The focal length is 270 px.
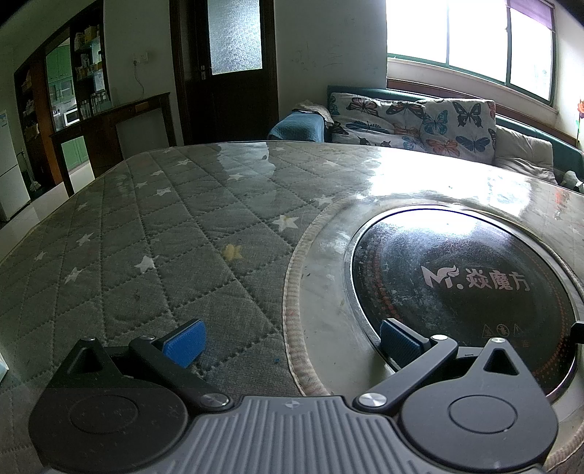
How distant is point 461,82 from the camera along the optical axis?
5.500 ft

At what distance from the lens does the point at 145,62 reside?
63.19 inches

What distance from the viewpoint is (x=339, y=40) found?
4.598 feet

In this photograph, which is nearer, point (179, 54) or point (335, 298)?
point (335, 298)

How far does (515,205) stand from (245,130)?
215.8 cm

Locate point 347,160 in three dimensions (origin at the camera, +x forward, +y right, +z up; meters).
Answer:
(0.382, 0.082, 0.143)

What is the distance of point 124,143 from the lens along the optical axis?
204.9cm

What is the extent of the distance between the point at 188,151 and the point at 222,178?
0.193 metres

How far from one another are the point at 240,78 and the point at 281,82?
44.8 cm

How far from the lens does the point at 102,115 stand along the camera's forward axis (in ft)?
4.216

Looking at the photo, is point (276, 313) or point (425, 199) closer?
point (276, 313)

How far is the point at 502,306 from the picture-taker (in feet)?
0.511

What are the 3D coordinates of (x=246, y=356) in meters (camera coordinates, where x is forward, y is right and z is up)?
(0.138, -0.025, -0.055)

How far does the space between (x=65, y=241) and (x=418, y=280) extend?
372 millimetres

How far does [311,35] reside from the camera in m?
1.408

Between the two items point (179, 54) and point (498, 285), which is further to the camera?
point (179, 54)

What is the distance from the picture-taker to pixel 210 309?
0.539 ft

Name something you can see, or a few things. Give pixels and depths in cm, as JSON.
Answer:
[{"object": "table", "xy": [153, 233], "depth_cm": 23.7}]
